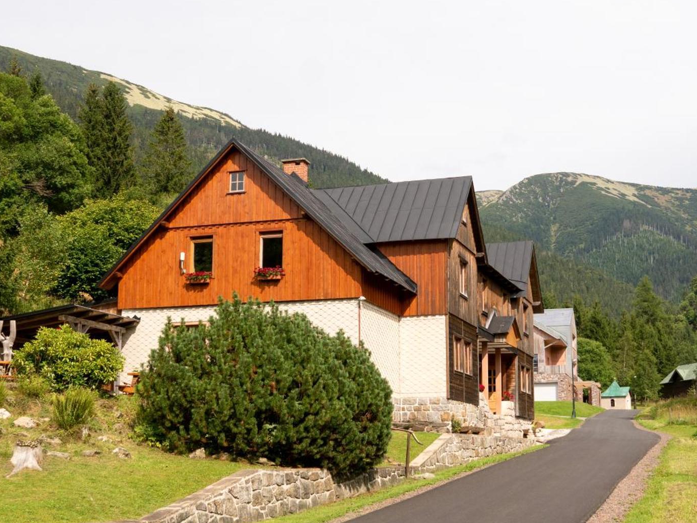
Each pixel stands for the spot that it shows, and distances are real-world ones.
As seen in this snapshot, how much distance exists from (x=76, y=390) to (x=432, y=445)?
11.3 metres

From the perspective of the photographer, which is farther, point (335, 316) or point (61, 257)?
point (61, 257)

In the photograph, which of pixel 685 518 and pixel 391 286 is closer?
pixel 685 518

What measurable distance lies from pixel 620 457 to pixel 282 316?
1322cm

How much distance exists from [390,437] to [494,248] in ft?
88.9

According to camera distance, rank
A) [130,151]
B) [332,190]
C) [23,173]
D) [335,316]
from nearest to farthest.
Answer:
[335,316]
[332,190]
[23,173]
[130,151]

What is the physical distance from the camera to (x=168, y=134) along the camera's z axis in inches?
3001

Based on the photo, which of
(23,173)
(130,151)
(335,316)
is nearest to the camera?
(335,316)

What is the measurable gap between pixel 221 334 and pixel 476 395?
17.7m

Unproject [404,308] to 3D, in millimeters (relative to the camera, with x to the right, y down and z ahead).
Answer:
(2073, 1721, 31734)

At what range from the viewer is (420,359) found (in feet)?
102

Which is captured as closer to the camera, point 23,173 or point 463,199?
point 463,199

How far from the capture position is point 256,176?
30010 millimetres

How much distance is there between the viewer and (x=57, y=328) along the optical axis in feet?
93.6

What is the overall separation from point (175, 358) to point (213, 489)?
450 centimetres

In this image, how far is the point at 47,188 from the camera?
2445 inches

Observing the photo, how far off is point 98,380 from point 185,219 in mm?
8734

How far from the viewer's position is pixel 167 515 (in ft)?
47.0

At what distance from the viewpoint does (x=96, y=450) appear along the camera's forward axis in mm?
17441

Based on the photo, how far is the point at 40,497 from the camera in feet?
46.5

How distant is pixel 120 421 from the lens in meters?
20.0

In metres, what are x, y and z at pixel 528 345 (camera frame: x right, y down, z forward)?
(10.08, 4.70, 48.18)

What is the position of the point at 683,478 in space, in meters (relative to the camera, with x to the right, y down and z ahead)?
(8.01, 5.17, 20.56)
